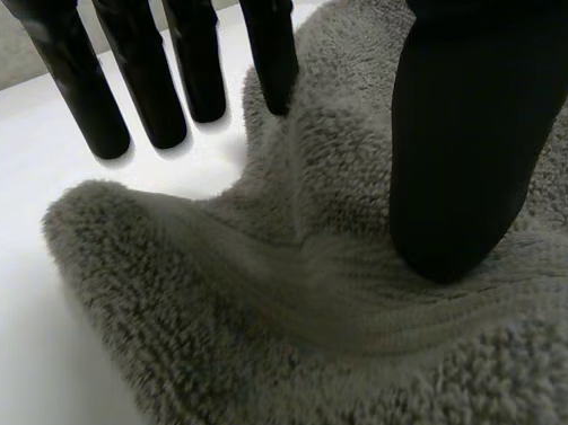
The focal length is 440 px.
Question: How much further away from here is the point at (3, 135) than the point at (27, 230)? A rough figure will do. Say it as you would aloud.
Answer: one hundred forty-nine millimetres

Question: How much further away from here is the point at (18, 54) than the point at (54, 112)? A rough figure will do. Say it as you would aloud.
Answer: one hundred millimetres

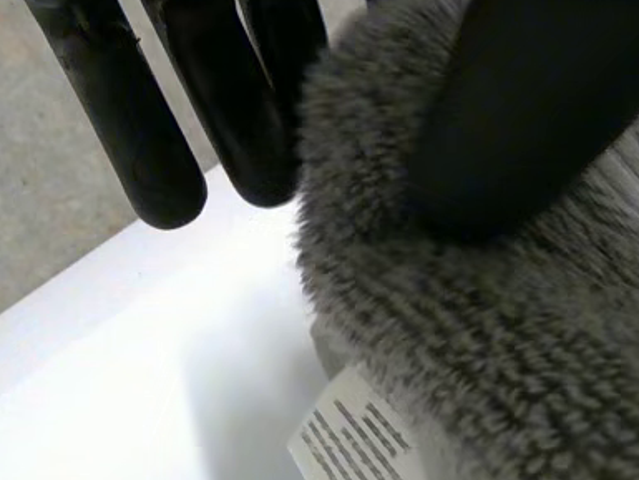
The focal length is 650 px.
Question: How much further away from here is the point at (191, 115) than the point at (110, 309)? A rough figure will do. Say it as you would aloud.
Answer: one hundred twenty-four millimetres

